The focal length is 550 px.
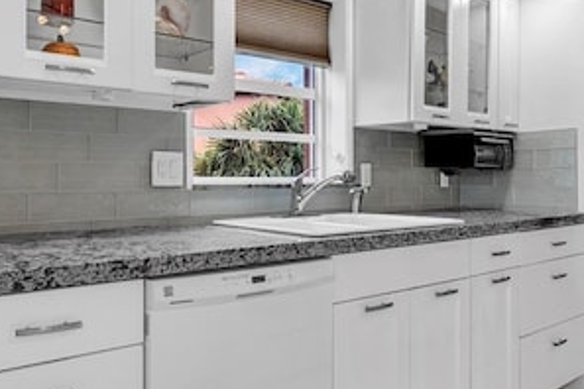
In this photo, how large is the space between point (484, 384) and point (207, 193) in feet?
4.45

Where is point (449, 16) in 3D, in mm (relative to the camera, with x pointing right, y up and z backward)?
(751, 887, -2868)

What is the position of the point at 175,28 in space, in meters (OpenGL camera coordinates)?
(-0.39, 0.54, -1.75)

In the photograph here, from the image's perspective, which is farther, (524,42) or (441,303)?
(524,42)

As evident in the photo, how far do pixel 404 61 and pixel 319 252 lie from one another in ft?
4.44

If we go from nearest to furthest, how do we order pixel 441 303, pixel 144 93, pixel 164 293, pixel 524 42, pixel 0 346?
pixel 0 346 → pixel 164 293 → pixel 144 93 → pixel 441 303 → pixel 524 42

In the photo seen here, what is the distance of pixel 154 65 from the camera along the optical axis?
1.64 m

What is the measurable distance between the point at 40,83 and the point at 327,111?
5.55 feet

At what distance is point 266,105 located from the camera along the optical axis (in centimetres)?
269

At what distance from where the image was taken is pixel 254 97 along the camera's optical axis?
8.61 ft

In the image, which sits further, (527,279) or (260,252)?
(527,279)

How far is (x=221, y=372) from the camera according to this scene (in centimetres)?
144

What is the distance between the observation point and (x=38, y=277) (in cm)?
110

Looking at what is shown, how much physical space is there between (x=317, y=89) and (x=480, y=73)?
3.00 feet

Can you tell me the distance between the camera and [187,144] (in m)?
2.13

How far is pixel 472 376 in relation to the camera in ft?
7.71

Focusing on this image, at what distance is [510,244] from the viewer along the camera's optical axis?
2569 mm

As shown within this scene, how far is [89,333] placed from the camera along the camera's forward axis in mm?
1188

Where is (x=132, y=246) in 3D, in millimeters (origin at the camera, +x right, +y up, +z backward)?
(-440, -141, -1462)

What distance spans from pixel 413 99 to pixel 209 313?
1.66m

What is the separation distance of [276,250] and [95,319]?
0.55 meters

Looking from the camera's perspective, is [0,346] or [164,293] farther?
[164,293]

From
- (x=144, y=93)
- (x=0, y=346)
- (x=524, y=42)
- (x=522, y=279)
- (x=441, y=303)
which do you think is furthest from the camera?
(x=524, y=42)
